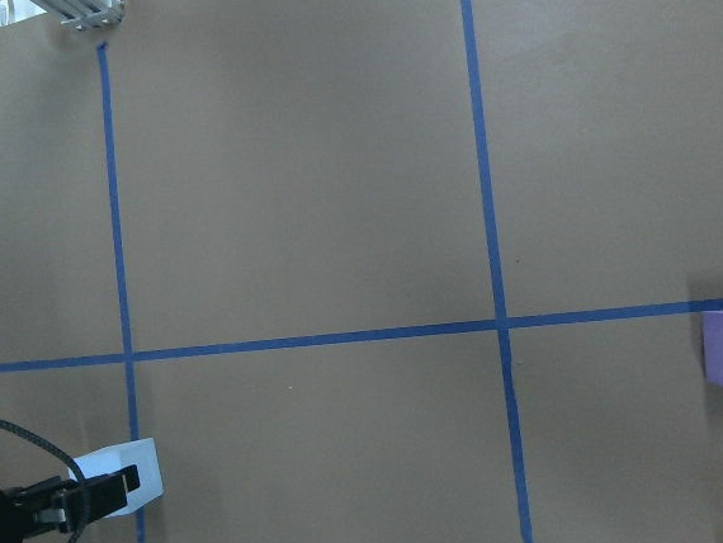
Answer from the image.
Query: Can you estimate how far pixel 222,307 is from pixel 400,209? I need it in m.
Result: Around 0.210 m.
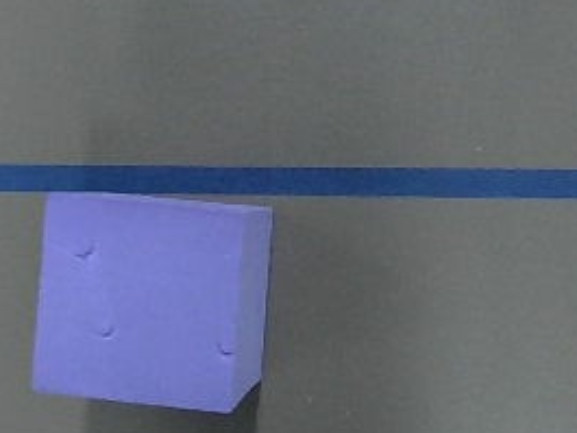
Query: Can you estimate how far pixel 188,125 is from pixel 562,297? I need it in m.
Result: Around 0.144 m.
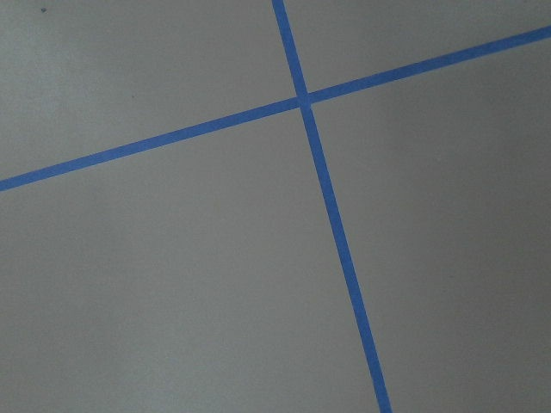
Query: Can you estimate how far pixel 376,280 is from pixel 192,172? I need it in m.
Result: Around 0.192 m.
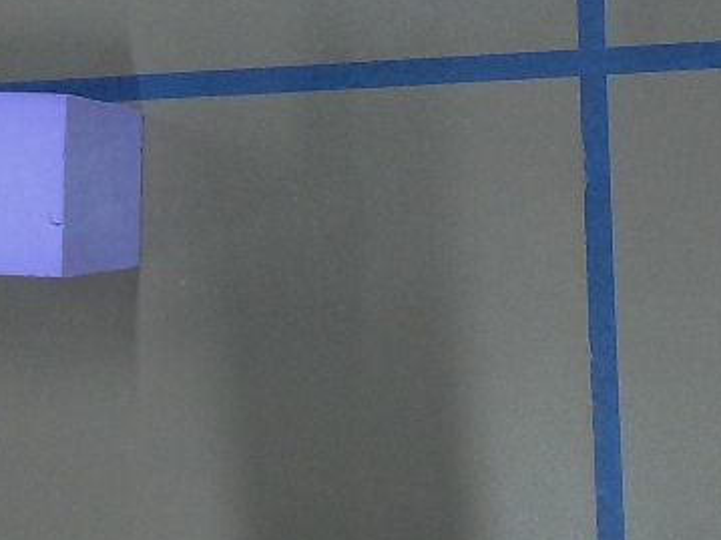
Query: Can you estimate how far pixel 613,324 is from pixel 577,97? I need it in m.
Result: Around 0.086 m.
